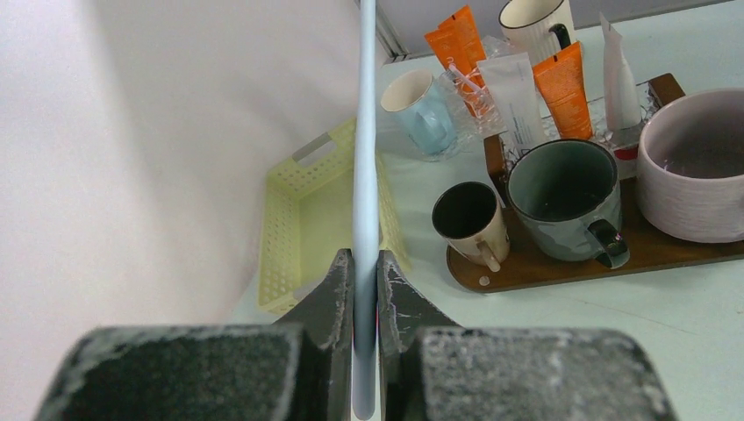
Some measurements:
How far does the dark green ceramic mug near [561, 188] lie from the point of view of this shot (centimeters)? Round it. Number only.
38

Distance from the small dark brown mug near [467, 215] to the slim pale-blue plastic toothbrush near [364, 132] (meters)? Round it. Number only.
0.29

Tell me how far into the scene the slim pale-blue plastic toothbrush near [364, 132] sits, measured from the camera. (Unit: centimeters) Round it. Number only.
14

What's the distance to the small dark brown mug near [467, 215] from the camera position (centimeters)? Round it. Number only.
40

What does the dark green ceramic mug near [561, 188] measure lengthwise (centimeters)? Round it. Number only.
12

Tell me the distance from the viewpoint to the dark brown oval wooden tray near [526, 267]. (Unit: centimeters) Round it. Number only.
39

